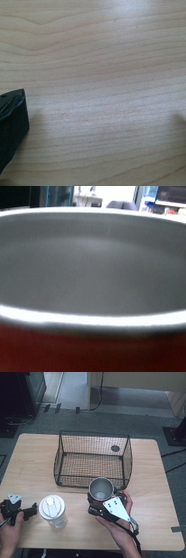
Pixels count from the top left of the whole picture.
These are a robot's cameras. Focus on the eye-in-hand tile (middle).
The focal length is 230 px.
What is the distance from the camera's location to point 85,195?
4583 mm

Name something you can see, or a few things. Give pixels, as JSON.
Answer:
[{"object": "cup", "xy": [91, 316]}]

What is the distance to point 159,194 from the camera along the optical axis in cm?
186.0

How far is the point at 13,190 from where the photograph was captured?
133.4 cm

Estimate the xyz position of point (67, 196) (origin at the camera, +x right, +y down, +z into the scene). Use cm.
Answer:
(-21.3, -67.4, 188.3)

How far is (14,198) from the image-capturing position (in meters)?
1.347

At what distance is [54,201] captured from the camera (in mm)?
1689

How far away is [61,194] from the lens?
69.48 inches

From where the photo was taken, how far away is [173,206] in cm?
178.9

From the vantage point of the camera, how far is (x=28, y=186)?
1.304m
